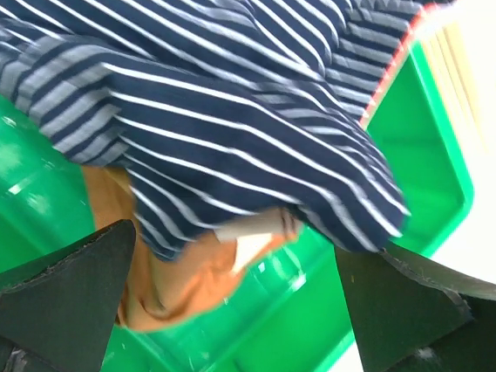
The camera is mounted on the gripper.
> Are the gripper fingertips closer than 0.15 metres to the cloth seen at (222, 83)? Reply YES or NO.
YES
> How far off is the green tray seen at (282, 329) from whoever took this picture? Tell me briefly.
Around 0.234 metres.
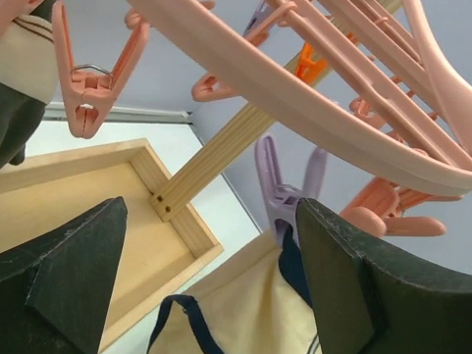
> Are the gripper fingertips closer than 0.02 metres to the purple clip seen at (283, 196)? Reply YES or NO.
NO
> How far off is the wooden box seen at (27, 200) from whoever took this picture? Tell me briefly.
Around 0.481 metres.
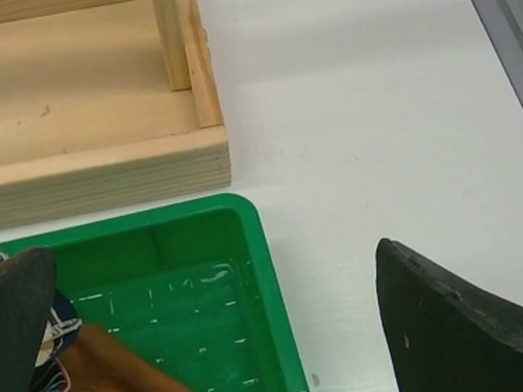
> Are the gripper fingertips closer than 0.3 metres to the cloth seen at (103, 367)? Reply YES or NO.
YES
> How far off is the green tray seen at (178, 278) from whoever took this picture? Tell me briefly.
Around 0.365 metres.
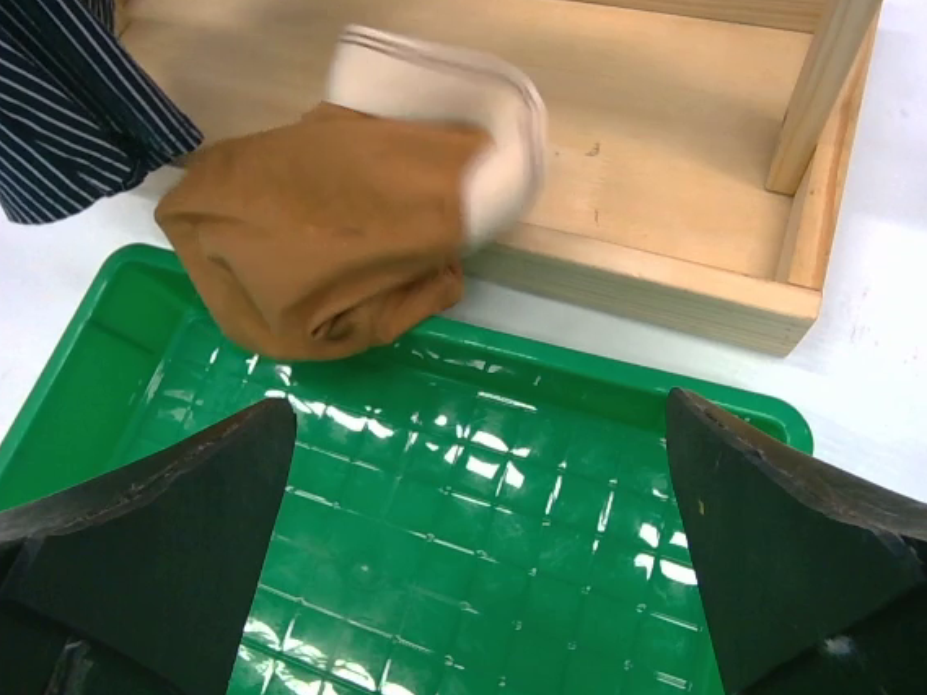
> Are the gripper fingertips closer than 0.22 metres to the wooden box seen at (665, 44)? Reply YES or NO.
NO
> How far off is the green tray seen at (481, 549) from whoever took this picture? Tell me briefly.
Around 0.323 metres.
